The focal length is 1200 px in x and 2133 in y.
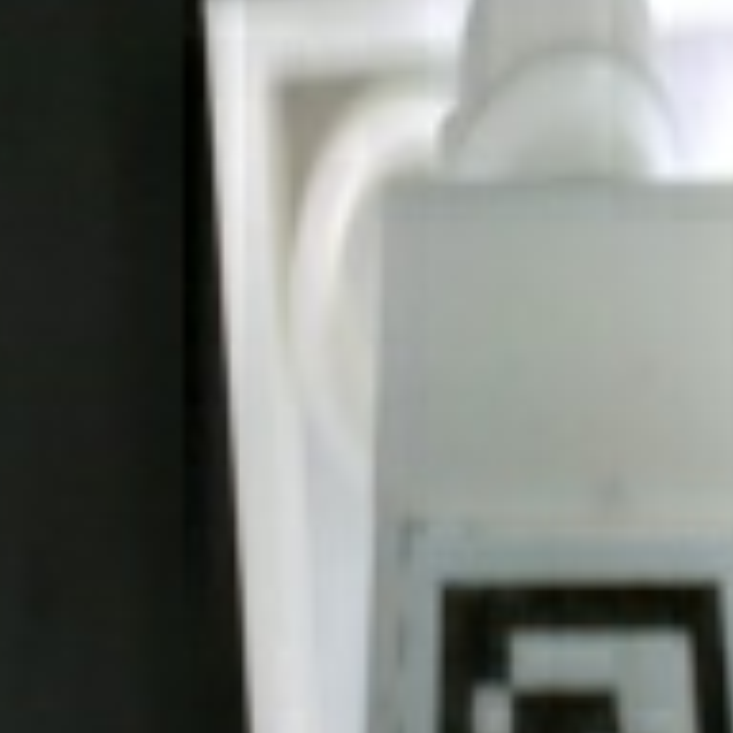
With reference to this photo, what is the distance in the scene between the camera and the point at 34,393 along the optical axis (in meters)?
0.200

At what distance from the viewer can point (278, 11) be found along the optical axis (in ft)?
0.614

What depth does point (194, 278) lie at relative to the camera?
0.197m

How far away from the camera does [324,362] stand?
0.194 metres

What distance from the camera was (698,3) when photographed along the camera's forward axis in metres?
0.183

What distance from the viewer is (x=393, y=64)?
0.616ft

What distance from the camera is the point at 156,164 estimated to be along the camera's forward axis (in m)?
0.196

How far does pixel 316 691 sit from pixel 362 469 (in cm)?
2.2

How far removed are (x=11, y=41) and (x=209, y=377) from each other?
4.2 cm

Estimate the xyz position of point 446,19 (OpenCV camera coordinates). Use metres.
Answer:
(0.012, -0.030, 0.185)

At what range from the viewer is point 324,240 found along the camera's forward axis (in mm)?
191

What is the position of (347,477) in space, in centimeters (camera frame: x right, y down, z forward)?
(-0.3, 1.0, 19.6)

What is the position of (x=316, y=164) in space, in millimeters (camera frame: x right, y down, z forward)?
(-8, -18, 191)

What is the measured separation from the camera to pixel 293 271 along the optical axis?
7.58 inches

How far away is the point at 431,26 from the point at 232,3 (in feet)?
0.100
